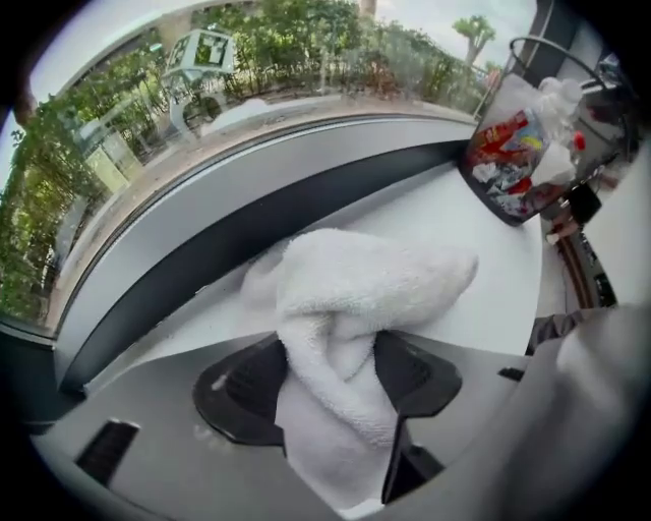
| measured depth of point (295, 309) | 7.2 centimeters |
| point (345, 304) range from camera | 7.2 centimeters |
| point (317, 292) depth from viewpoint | 7.2 centimeters |
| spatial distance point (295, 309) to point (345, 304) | 2.4 centimeters |
